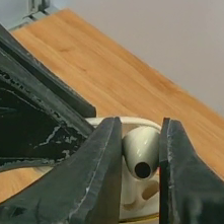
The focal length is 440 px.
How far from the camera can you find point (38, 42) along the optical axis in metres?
0.78

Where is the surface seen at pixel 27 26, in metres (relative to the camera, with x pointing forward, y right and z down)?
(0.802, -0.151, -0.157)

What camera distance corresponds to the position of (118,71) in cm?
74.0

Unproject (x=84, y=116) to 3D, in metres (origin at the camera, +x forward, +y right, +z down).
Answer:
(0.164, -0.010, 0.002)

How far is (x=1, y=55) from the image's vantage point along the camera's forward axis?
0.14m

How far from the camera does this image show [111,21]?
0.77m

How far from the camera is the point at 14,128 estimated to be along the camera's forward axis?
14.9cm

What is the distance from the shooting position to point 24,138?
0.503ft

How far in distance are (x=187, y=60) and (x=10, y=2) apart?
379mm

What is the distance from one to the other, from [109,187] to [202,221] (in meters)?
0.06

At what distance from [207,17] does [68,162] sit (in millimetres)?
551

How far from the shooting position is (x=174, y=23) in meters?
0.66

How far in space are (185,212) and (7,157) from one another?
129 millimetres

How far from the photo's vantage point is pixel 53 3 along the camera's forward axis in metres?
0.87
